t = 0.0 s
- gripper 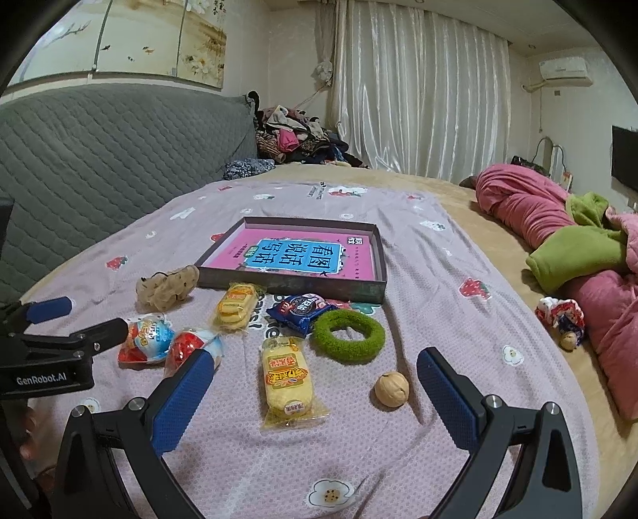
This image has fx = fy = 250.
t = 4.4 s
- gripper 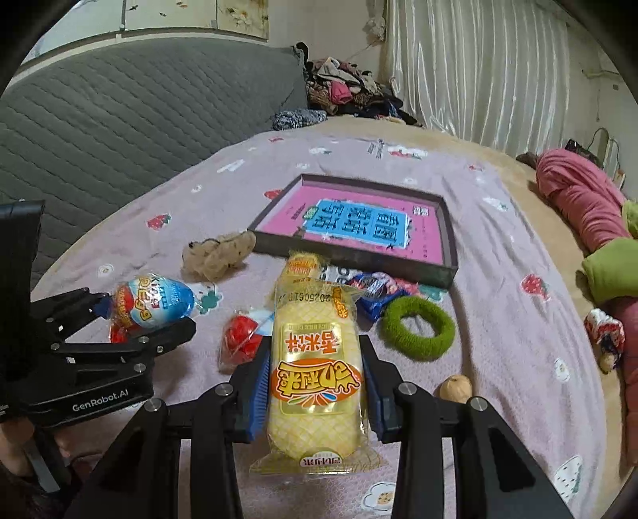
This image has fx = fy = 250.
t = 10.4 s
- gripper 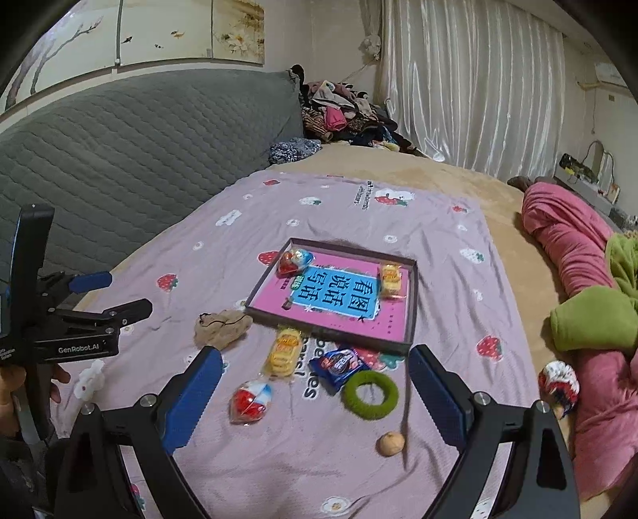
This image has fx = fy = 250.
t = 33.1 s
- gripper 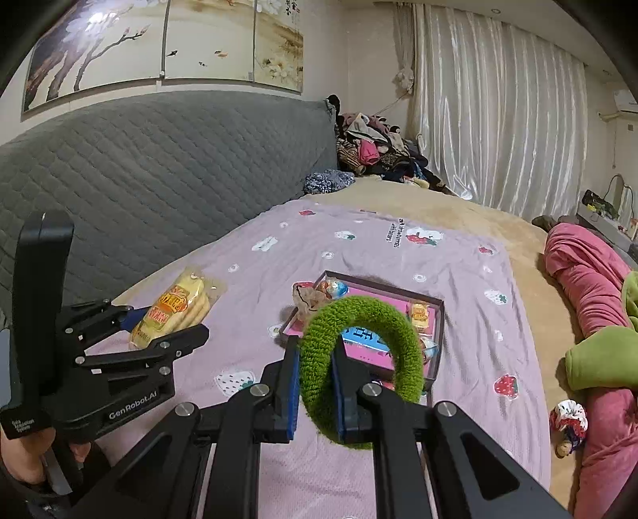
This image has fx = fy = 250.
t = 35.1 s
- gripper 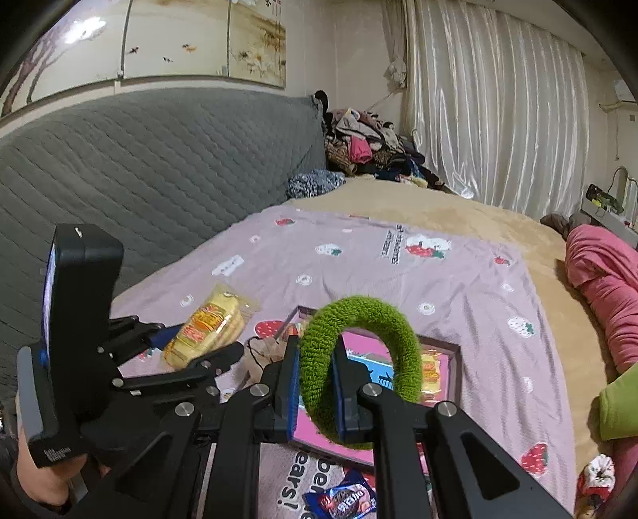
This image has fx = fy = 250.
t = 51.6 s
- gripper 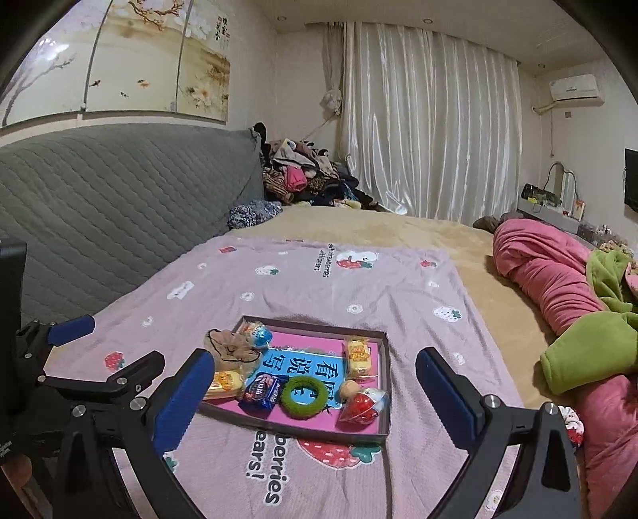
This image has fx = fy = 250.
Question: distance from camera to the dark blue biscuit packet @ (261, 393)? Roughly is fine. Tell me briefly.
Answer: 333 mm or so.

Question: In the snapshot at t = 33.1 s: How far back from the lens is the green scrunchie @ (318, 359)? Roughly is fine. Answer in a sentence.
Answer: It's roughly 102 mm from the lens.

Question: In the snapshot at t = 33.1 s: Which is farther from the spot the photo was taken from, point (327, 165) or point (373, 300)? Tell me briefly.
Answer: point (327, 165)

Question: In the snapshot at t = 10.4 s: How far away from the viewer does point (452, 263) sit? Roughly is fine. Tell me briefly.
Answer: Roughly 537 mm.

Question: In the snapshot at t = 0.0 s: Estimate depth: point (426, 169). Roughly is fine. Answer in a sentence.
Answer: It's about 2325 mm away.

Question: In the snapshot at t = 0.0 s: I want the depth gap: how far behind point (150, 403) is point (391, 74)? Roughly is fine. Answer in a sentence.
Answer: The gap is 1739 mm.

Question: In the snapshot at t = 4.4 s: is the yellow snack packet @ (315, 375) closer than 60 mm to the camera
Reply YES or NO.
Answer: NO

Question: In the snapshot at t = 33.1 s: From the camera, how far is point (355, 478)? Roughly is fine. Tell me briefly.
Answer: Approximately 244 mm.

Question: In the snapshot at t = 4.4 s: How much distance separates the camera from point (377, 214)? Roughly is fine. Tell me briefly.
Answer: Depth: 422 mm.

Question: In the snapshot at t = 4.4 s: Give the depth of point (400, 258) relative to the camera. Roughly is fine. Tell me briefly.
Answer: 294 mm from the camera.

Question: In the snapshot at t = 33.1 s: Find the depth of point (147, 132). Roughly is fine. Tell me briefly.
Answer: Estimated at 521 mm.

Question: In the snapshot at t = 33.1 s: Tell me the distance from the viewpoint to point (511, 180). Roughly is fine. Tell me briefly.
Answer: 1804 mm.

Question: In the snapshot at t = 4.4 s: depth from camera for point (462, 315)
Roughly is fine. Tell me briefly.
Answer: Roughly 249 mm.

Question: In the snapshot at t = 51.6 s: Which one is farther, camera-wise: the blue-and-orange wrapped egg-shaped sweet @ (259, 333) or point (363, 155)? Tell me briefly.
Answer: Looks like point (363, 155).

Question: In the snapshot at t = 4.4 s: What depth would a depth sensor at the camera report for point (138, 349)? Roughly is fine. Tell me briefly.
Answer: Close to 110 mm.

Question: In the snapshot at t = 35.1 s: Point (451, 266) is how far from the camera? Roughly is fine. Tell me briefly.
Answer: Somewhere near 585 mm.

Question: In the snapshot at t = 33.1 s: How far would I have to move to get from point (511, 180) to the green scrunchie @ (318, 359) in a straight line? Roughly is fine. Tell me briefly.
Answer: Roughly 2862 mm in a straight line.

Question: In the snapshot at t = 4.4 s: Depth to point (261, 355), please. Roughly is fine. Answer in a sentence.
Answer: The camera is 100 mm from point (261, 355).

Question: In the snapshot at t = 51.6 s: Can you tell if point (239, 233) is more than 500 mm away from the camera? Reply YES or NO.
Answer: YES

